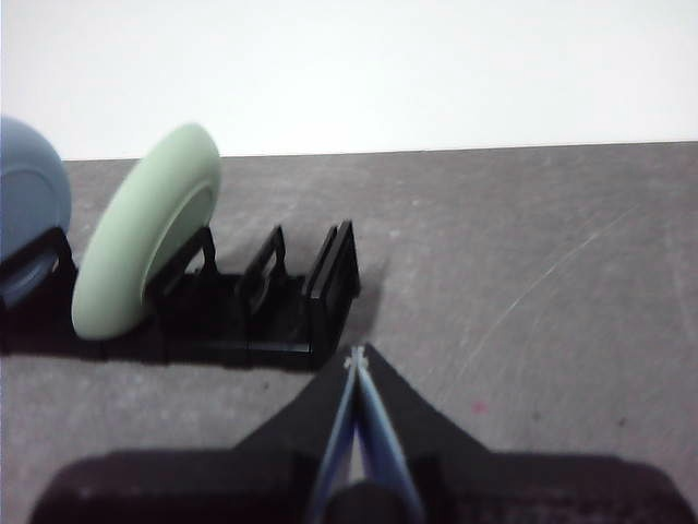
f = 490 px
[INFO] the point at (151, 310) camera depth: 405 mm
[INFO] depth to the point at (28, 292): 483 mm
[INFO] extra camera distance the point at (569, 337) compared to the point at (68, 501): 341 mm
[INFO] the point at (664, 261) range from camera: 468 mm
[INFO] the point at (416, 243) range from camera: 545 mm
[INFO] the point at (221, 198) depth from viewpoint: 706 mm
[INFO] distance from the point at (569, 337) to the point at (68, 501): 397 mm
